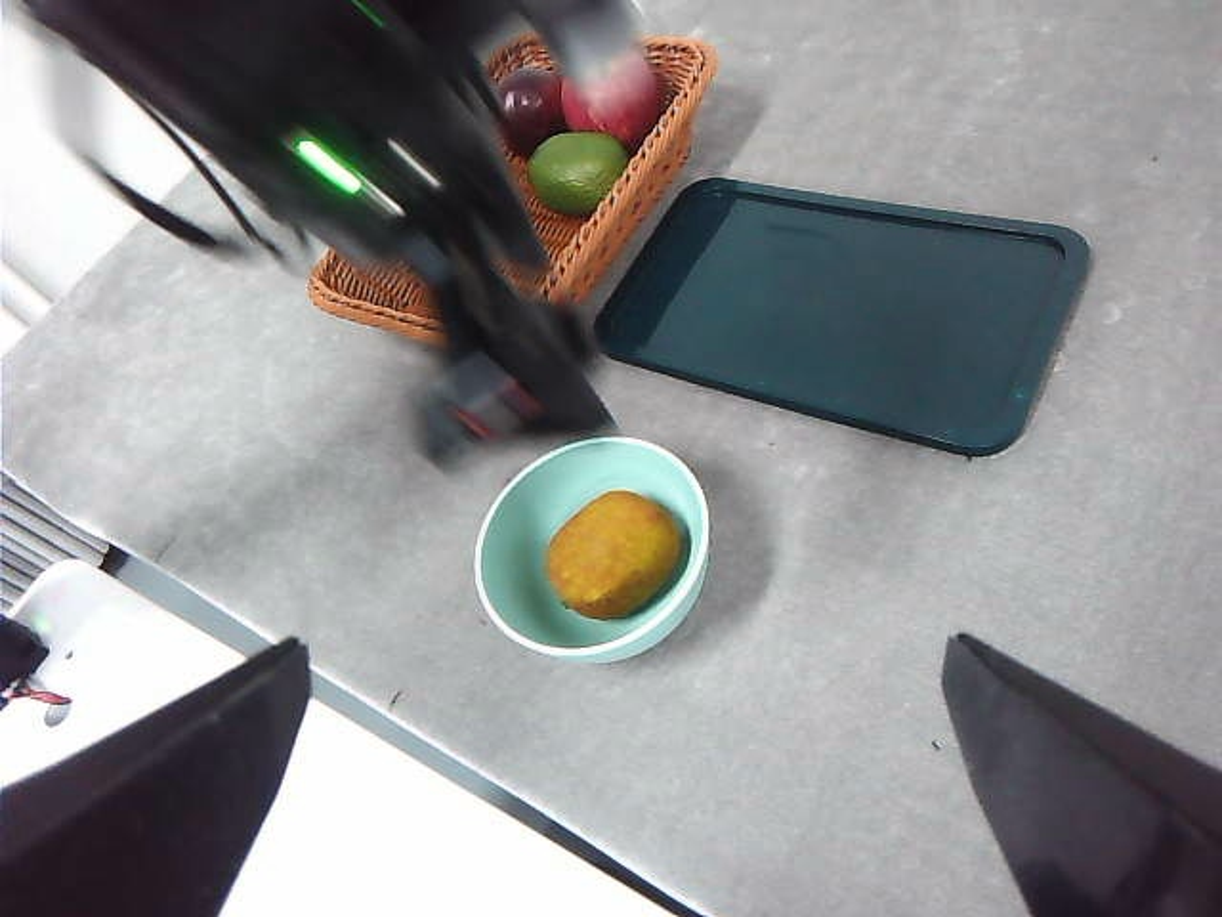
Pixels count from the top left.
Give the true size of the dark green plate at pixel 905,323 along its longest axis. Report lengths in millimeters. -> 267 millimeters.
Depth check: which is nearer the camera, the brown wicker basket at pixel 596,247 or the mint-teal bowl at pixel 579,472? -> The mint-teal bowl.
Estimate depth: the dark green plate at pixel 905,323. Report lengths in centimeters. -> 50.0 centimeters.
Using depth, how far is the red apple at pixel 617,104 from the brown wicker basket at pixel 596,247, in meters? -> 0.116 meters.
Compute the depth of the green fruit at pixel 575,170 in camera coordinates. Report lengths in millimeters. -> 582 millimeters.
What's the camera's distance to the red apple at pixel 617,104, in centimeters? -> 59.1 centimeters.
